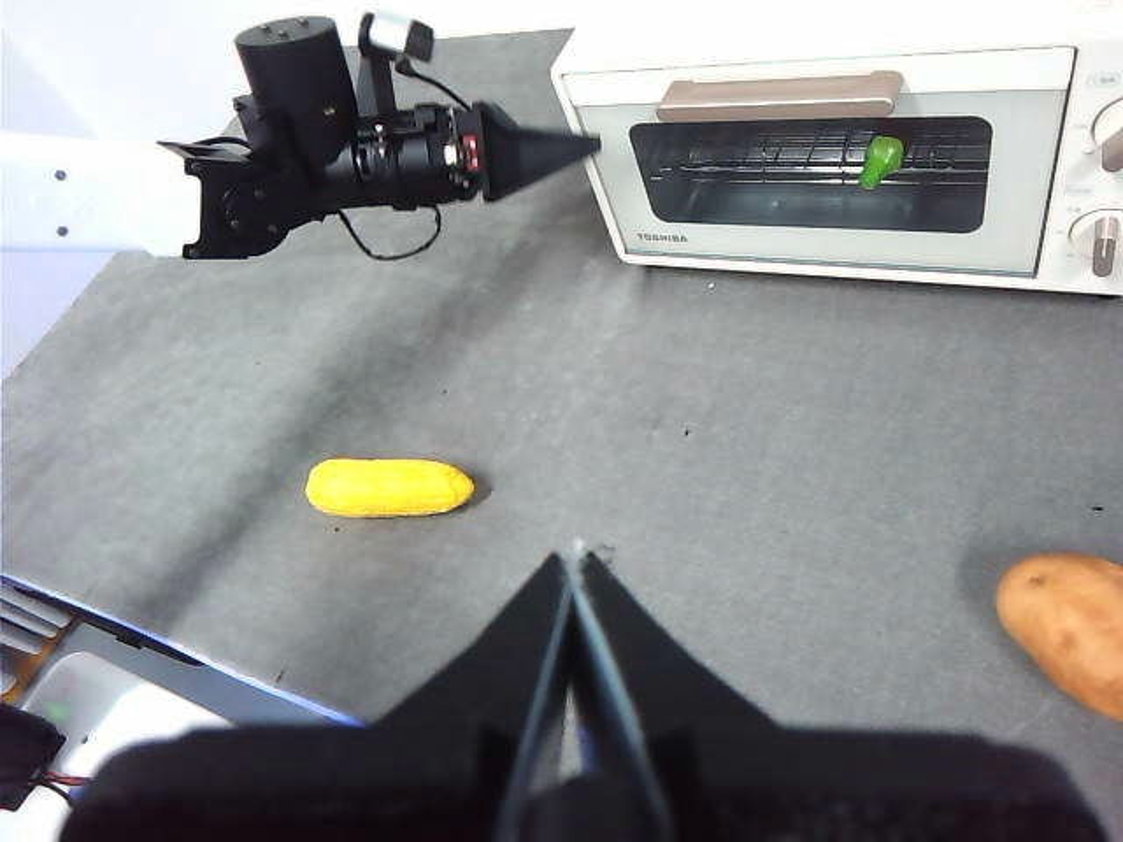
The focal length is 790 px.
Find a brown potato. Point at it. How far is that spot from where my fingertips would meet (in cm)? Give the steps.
Where the fingertips would meet: pixel (574, 571), depth ≈ 13.4 cm
Brown potato: pixel (1072, 632), depth ≈ 36.9 cm
Forward = object depth - fingertip depth = 36.9 - 13.4 = 23.5 cm
Right of the fingertips ≈ 23.1 cm
Down from the fingertips ≈ 7.3 cm
Total distance = sqrt(forward^2 + right^2 + down^2) = sqrt(23.5^2 + 23.1^2 + 7.3^2) = 33.8 cm
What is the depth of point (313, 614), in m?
0.571
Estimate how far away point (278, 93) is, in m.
0.466
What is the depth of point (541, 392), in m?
0.623
